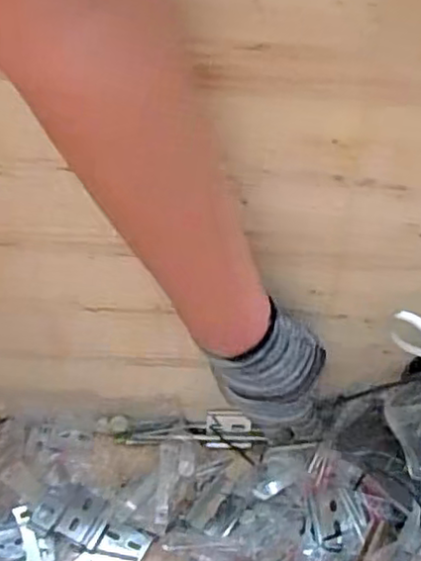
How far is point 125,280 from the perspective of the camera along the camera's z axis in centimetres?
47.9

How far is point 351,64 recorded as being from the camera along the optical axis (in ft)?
1.21

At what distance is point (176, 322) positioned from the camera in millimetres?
495

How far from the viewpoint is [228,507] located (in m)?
0.55

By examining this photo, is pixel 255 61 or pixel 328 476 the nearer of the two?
pixel 255 61

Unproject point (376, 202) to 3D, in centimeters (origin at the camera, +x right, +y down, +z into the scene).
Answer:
(10.6, -4.9, 42.8)

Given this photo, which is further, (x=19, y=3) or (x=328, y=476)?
(x=328, y=476)

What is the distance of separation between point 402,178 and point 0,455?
0.40 metres

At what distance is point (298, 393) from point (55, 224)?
198 mm

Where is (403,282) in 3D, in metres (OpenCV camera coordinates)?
(0.135, 0.002, 0.465)

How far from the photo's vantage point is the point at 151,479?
557 mm

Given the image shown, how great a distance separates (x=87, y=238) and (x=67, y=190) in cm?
3.6

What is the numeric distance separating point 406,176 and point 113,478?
348 mm

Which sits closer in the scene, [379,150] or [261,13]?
[261,13]

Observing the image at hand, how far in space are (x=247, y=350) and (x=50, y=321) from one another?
0.17m

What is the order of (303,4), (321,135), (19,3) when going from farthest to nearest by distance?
(321,135) > (303,4) > (19,3)

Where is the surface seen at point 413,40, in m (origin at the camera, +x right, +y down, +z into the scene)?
(0.105, -0.123, 0.357)

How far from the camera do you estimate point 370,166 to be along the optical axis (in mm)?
410

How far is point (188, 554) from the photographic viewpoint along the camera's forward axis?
0.51 m

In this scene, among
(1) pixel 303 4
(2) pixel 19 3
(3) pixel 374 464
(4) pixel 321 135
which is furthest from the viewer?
(3) pixel 374 464

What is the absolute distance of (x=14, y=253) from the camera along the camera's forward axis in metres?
0.47

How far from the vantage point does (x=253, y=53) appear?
0.37 m

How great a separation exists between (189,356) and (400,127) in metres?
0.23
